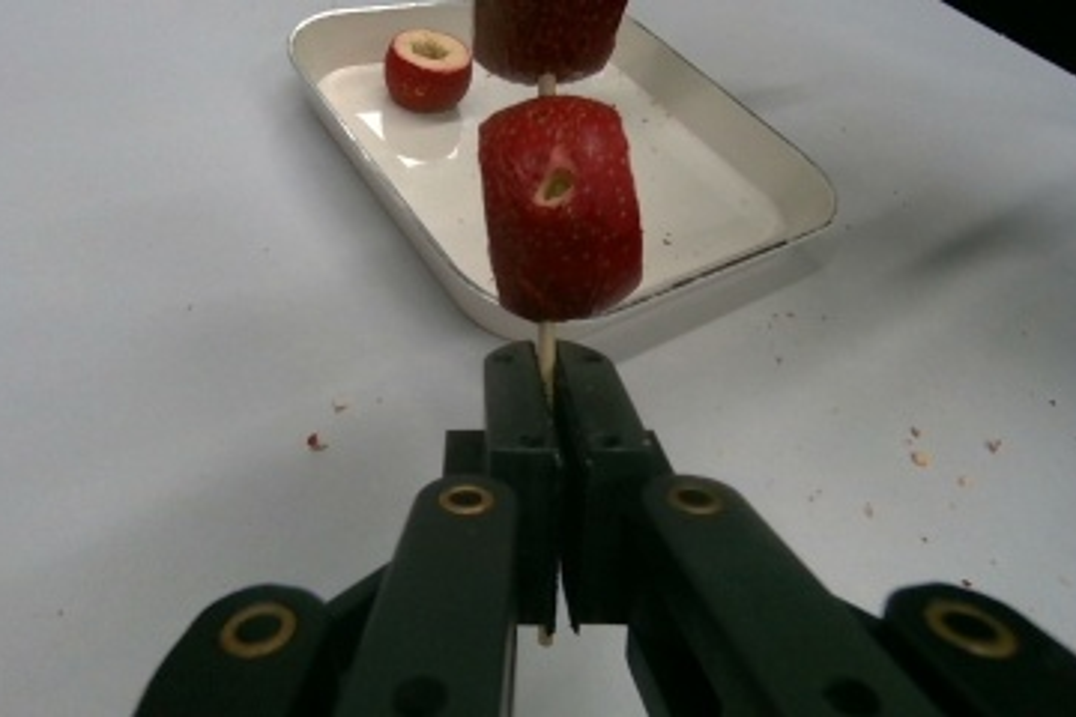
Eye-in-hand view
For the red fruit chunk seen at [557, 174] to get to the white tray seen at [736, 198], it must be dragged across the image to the right.
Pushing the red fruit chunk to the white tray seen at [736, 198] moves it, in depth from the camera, farther
